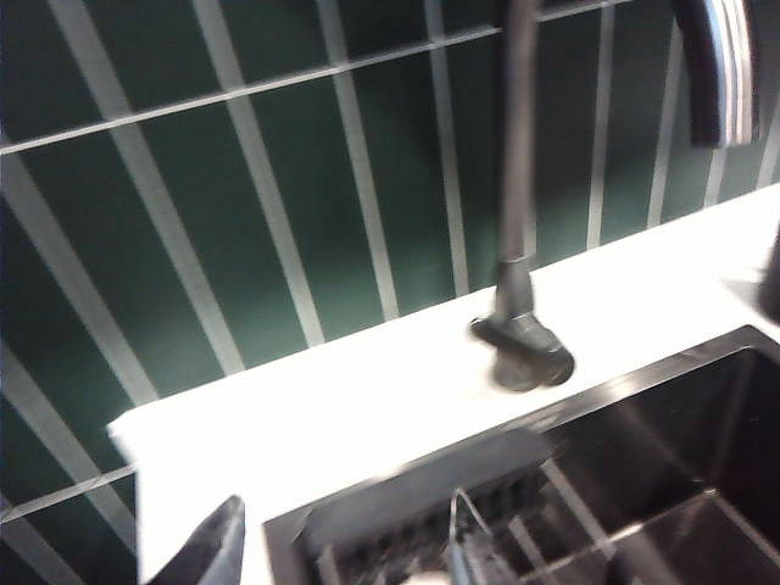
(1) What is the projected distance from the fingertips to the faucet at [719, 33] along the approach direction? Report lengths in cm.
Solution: Around 15.0 centimeters
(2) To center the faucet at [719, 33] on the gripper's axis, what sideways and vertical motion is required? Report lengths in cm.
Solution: 11.9 centimeters right, 6.5 centimeters up
